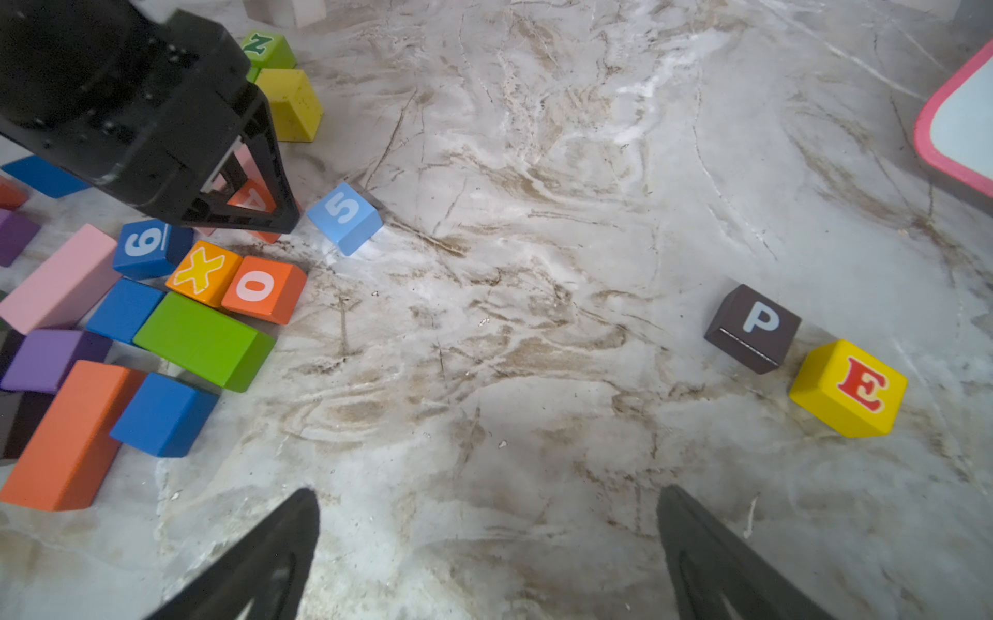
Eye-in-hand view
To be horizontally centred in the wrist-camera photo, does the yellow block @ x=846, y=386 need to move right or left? left
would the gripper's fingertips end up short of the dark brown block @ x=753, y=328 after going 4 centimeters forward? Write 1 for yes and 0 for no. 1
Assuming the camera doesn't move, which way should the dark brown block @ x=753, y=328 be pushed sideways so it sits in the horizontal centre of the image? left
